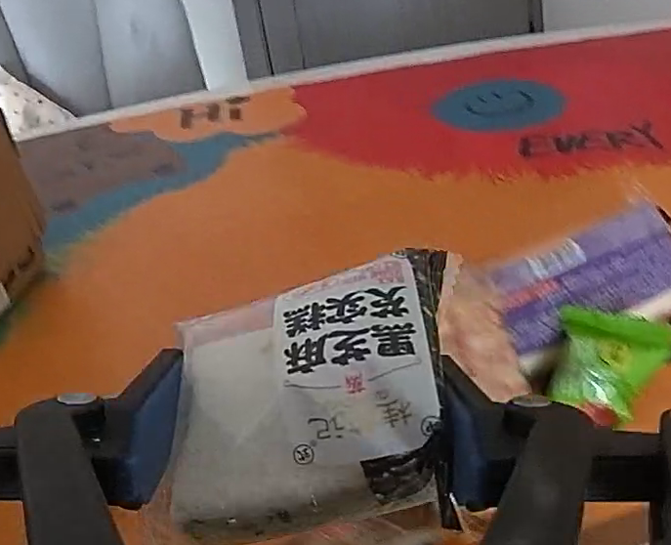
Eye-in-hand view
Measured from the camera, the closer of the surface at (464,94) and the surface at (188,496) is the surface at (188,496).
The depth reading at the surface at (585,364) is 9.6 in.
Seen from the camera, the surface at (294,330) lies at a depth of 5.3 in.
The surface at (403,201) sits 16.2 in from the camera.
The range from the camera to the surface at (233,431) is 4.9 in.
